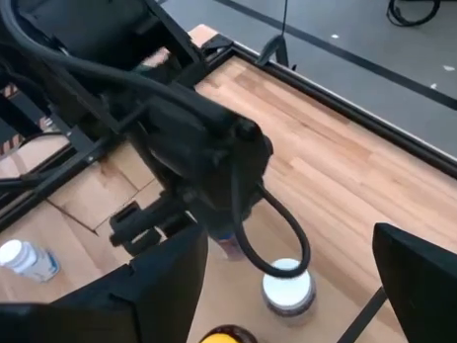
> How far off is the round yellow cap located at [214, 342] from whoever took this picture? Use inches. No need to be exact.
12 inches from the camera.
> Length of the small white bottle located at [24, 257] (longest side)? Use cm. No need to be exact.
My estimate is 9 centimeters.
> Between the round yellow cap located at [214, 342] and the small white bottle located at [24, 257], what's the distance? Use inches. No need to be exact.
Just about 15 inches.
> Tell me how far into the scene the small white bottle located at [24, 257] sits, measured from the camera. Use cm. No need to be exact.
Roughly 50 centimeters.
